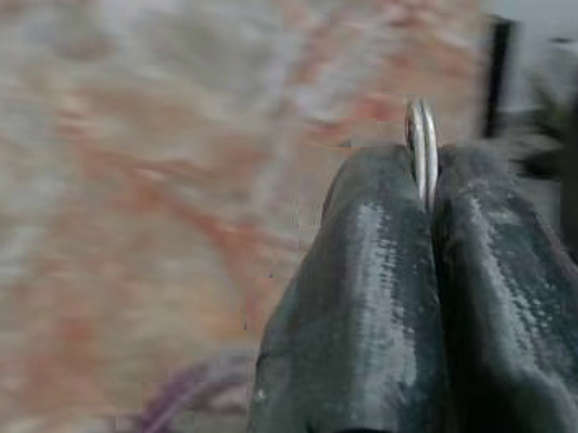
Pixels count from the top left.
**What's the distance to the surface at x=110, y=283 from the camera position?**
810 millimetres

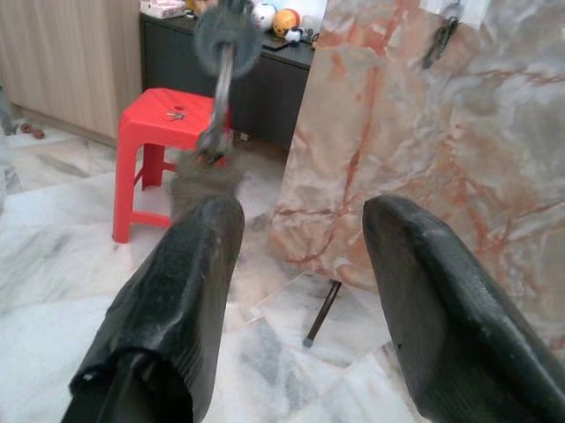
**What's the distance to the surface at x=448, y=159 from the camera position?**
712 millimetres

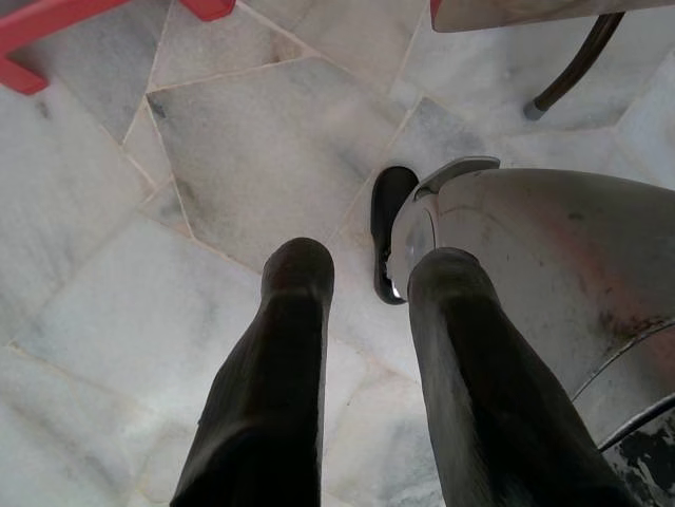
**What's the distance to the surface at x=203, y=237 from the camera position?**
634 millimetres

